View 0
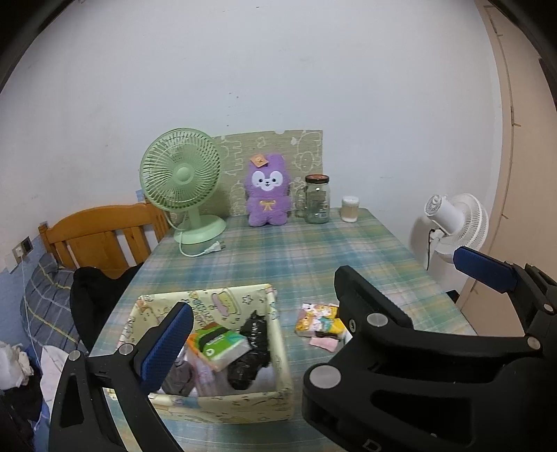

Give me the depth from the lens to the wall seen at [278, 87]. About 53.9 cm
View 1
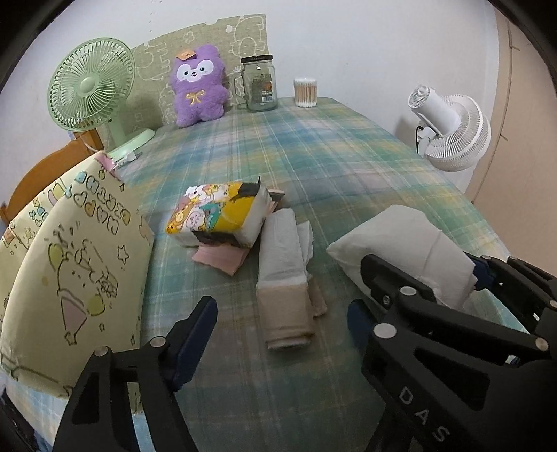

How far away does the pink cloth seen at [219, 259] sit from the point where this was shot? About 15.0 cm
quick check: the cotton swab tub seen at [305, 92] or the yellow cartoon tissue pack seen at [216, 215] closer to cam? The yellow cartoon tissue pack
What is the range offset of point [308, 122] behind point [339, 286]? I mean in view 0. About 50.6 cm
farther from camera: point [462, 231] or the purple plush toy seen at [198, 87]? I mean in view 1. The purple plush toy seen at [198, 87]
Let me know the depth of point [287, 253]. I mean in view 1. About 13.7 cm
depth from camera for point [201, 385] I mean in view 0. About 21.7 cm
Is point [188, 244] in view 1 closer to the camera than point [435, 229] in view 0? Yes
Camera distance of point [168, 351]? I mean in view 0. About 7.9 cm
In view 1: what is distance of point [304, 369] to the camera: About 10.3 cm
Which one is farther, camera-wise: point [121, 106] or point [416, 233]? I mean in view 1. Point [121, 106]
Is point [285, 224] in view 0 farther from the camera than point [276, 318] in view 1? Yes
